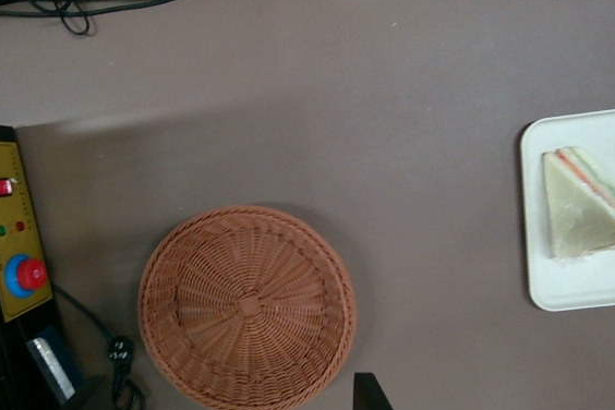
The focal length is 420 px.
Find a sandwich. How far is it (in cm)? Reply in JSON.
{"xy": [585, 207], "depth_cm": 56.4}
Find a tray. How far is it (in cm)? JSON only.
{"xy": [552, 288], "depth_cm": 58.2}
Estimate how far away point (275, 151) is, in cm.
58.6
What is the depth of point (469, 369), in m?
0.607
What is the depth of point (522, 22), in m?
0.546
